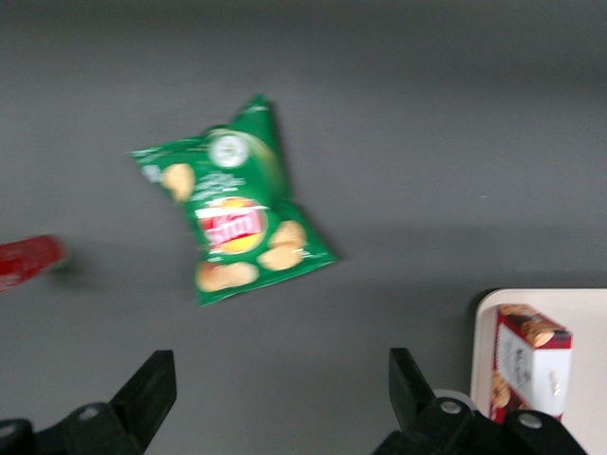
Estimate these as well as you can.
Taken left-right from the claw, the green bag at (232, 203) is located 6.8 cm left.
Taken left-right from the claw, the box at (531, 364) is located 23.6 cm right.
Ignoring sideways offset, the green bag at (232, 203) is ahead of the fingertips along the tool axis by 25.6 cm.
